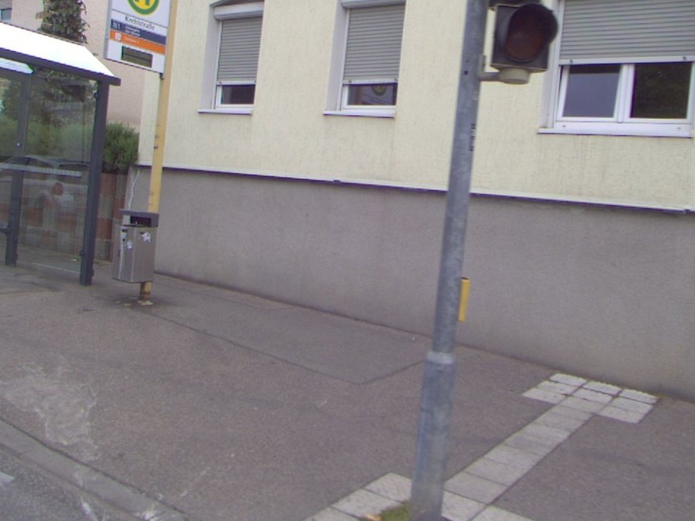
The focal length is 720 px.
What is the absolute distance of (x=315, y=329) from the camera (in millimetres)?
7383

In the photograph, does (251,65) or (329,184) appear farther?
(251,65)

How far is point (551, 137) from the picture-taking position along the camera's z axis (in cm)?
661

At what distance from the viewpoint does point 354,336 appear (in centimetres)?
725

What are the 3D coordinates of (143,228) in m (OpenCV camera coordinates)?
(-2.18, -0.34, 7.77)

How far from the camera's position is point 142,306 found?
7.46 meters

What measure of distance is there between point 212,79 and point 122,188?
215cm

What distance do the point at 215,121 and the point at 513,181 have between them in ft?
13.9

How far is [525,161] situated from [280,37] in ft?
11.6

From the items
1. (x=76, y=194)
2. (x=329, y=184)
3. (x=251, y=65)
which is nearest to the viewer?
(x=329, y=184)

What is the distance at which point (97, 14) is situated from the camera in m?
20.4

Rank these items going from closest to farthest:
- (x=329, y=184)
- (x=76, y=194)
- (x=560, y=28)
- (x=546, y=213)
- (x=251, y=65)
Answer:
(x=560, y=28)
(x=546, y=213)
(x=329, y=184)
(x=251, y=65)
(x=76, y=194)

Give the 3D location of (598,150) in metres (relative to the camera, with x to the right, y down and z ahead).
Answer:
(2.24, -0.95, 6.37)

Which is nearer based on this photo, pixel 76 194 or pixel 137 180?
pixel 137 180

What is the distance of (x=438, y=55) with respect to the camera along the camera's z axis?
730 cm

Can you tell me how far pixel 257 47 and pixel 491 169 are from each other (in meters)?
3.83

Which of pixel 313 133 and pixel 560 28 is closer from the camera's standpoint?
pixel 560 28

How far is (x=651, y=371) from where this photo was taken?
610cm

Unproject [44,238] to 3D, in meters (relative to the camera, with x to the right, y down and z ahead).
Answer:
(-4.70, -0.34, 11.30)

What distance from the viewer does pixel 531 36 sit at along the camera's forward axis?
3237 millimetres

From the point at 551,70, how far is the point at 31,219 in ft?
33.3

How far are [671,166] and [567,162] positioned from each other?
0.90 meters

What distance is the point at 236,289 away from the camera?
29.4 feet
